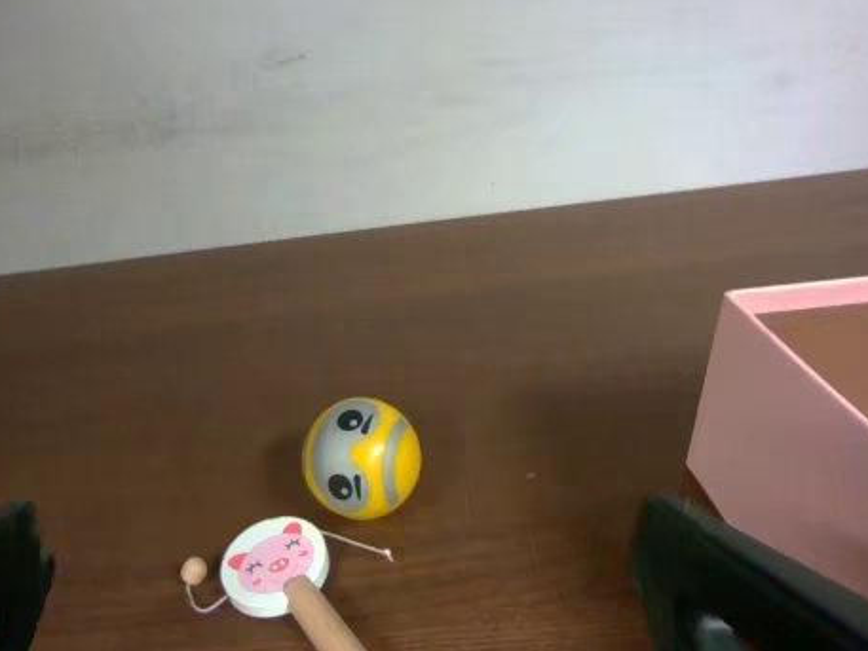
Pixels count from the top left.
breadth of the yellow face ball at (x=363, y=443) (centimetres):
6
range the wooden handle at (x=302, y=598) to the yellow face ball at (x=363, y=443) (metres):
0.07
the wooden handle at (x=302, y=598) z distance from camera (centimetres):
26
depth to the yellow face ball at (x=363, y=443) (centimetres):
28
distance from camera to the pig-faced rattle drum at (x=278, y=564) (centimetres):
28
